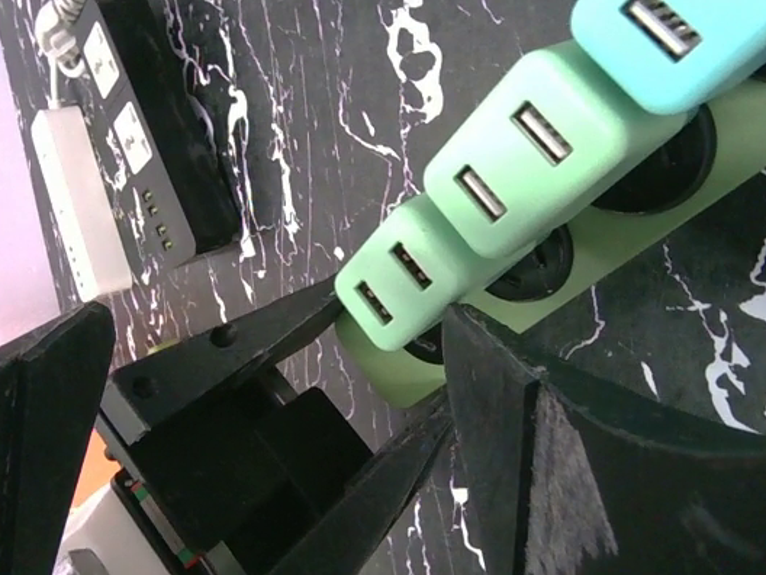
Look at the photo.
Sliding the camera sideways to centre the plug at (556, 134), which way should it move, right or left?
Right
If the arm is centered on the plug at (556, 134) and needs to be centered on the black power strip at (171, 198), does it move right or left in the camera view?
Left
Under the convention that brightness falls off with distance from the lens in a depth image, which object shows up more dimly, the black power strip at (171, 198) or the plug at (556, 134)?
The black power strip
